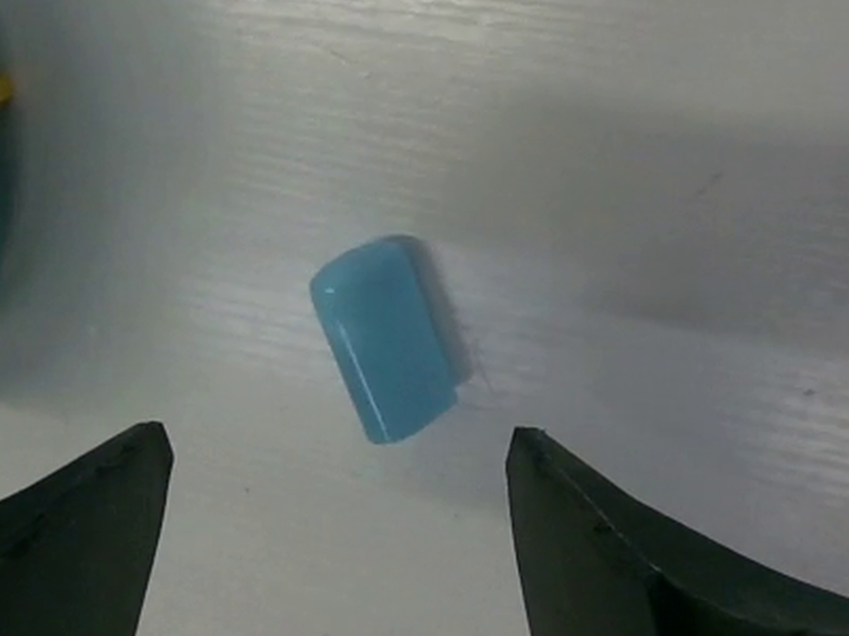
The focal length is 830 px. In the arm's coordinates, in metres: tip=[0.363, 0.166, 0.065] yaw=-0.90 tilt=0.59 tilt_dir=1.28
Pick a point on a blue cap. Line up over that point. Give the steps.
Blue cap: pixel (386, 340)
Going straight down, the gripper lands at: (388, 381)
Offset right in the picture ~ -0.002 m
Offset up in the picture ~ 0.008 m
Picture right, in the arm's axes = (cos(yaw), sin(yaw)) = (cos(-0.90), sin(-0.90)) = (0.622, -0.783)
Picture up, in the arm's axes = (-sin(yaw), cos(yaw)) = (0.783, 0.622)
Move = offset right * picture right + offset up * picture up = -0.002 * (0.622, -0.783) + 0.008 * (0.783, 0.622) = (0.005, 0.007) m
Goal = tip + move = (0.363, 0.166) + (0.005, 0.007) = (0.368, 0.173) m
Length of the move = sqrt(0.005**2 + 0.007**2) = 0.009 m
Lined up before moving (within 0.02 m)? 0.009 < 0.02, so yes
